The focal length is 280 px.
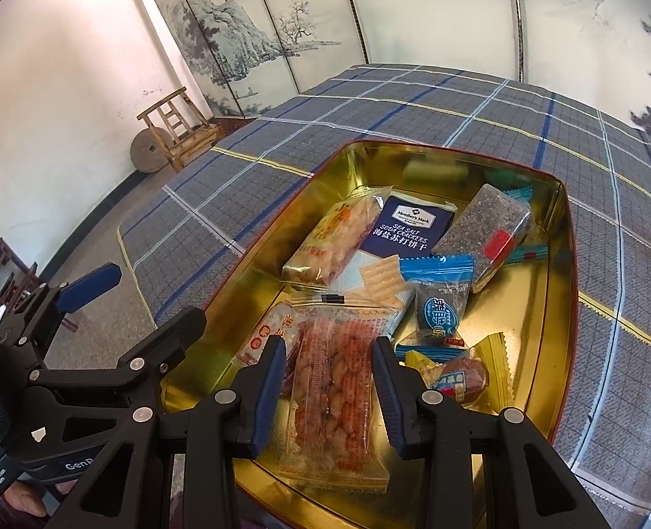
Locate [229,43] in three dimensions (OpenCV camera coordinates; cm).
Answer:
(-49.4, -114.3, 105.8)

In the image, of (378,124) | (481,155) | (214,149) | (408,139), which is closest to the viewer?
(481,155)

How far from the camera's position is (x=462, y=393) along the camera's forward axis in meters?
0.107

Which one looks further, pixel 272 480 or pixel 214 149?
pixel 214 149

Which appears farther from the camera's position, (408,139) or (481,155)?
(408,139)

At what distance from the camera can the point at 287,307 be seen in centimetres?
16.0

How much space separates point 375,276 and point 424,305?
38mm

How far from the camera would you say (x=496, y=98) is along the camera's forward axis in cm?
33.8

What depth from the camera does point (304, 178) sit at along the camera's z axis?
0.940 ft

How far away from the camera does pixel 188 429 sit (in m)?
0.059

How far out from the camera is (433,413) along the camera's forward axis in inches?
2.62

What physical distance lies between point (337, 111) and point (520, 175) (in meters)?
0.320

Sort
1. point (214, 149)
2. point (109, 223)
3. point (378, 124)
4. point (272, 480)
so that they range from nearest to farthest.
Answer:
point (272, 480), point (378, 124), point (214, 149), point (109, 223)

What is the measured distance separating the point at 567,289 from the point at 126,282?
1.831 metres

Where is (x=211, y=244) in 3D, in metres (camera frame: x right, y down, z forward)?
(-0.110, -0.019, 0.259)

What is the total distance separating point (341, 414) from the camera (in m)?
0.097

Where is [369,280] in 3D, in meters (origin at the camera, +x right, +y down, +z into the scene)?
(0.026, 0.009, 0.167)

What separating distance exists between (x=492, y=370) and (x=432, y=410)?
6.7cm

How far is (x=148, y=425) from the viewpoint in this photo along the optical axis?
0.056m

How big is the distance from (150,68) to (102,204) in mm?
1461

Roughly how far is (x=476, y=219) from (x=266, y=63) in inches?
54.38

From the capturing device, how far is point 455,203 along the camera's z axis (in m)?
0.209

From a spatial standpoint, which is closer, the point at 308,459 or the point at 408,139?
the point at 308,459
